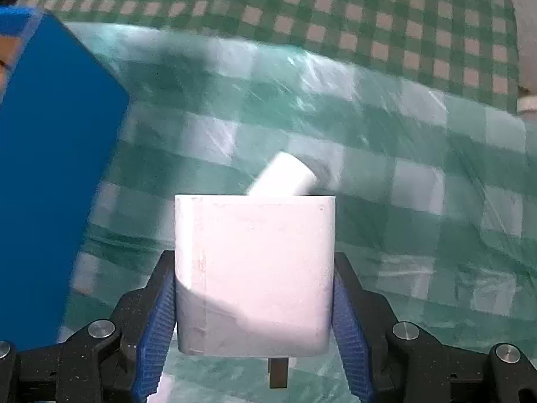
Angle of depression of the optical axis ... 83 degrees
